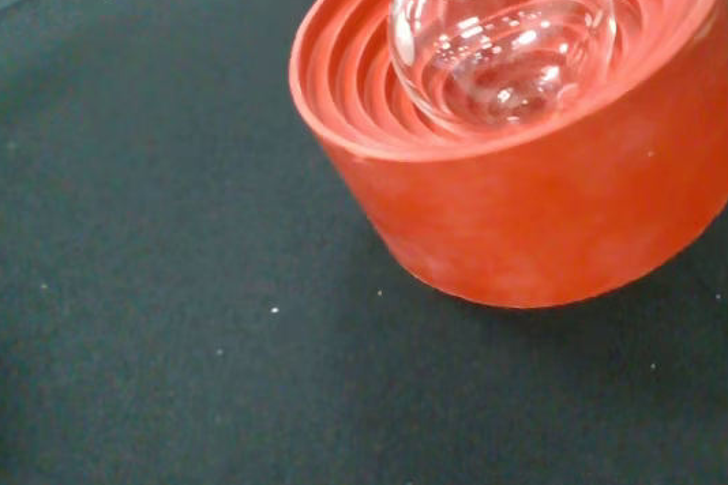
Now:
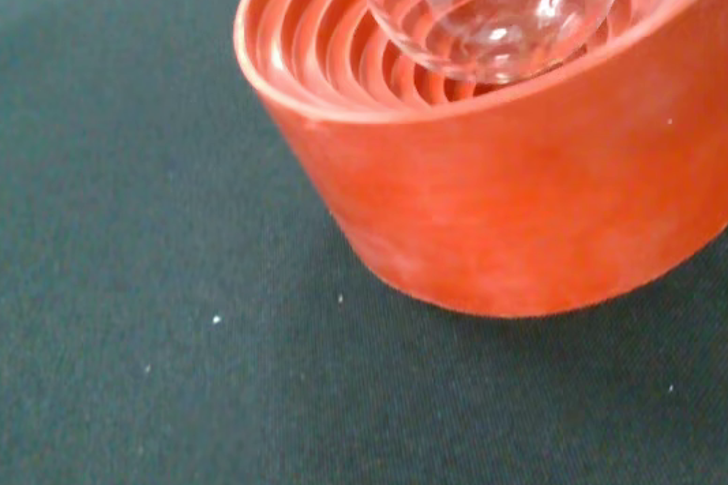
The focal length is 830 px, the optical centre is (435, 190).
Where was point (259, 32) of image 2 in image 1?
[309, 72]
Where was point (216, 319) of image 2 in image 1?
[274, 310]
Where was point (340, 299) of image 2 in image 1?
[379, 292]
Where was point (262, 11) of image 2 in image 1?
[310, 53]
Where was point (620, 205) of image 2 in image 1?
[611, 218]
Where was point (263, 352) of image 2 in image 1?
[316, 337]
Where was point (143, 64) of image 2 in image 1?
[194, 79]
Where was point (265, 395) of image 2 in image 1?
[320, 374]
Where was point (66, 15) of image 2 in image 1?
[118, 30]
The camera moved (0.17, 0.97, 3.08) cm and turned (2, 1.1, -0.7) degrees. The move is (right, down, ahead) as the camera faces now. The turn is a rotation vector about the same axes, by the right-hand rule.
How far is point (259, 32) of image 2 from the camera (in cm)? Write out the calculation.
In image 1: (309, 72)
Lens distortion: small
Without the rotation = (309, 72) rotated by (-2, -1.1, 0.7) degrees = (295, 99)
Parallax in y = 99 - 32 = 67 px
Pixels from centre = 99 - 190 = -91 px
Depth = (focal length × move down - pixels from centre × move ahead) / parallax = (830 × 0.97 - (-91) × 3.08) / 67 = (805.1 - (-280.28)) / 67 = 1085.38 / 67 = 16.2 cm
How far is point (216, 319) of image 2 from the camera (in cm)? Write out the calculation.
In image 1: (274, 310)
Lens distortion: small
Without the rotation = (274, 310) rotated by (-2, -1.1, 0.7) degrees = (255, 338)
Parallax in x = 255 - 216 = 39 px
Pixels from centre = 255 - 435 = -180 px
Depth = (focal length × move right - pixels from centre × move ahead) / parallax = (830 × 0.17 - (-180) × 3.08) / 39 = (141.1 - (-554.4)) / 39 = 695.5 / 39 = 17.8 cm
